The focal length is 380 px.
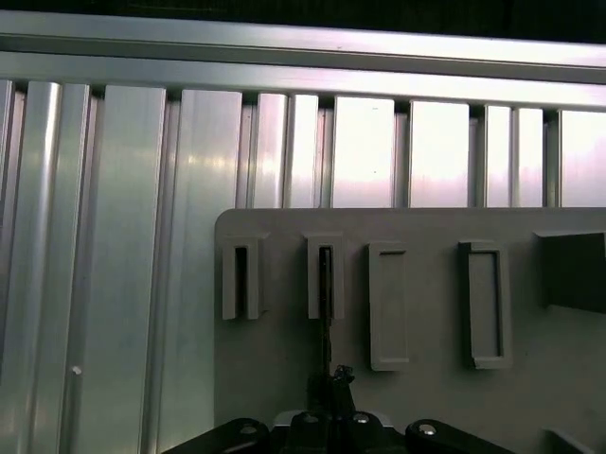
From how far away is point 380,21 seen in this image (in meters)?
1.026

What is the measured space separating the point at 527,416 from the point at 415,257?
0.310ft

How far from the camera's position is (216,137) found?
19.0 centimetres

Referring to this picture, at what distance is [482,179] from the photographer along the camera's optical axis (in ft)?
0.637

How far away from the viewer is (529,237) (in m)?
0.184

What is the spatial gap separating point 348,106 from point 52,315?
182 millimetres

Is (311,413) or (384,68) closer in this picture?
(311,413)

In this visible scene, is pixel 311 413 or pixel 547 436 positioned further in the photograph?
pixel 547 436

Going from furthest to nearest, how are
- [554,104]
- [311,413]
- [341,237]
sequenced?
[554,104] → [341,237] → [311,413]

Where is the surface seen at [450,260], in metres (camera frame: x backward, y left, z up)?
(-0.183, -0.072, -0.014)

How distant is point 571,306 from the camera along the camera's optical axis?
0.164 meters

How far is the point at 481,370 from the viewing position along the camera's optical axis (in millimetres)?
181

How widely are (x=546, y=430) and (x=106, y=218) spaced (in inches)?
9.43

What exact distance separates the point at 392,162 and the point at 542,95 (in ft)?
0.290

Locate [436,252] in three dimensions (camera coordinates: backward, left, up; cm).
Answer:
(-18.3, -6.6, -1.0)

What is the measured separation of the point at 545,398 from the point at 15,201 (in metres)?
0.280

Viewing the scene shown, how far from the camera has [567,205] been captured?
19.3 cm

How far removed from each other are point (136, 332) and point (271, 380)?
0.070m

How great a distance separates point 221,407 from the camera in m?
0.179

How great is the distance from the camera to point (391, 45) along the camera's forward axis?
0.636ft

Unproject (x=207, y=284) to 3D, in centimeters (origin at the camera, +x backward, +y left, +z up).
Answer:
(-18.4, 4.6, -2.6)

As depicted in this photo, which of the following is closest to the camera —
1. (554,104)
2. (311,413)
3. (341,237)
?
(311,413)
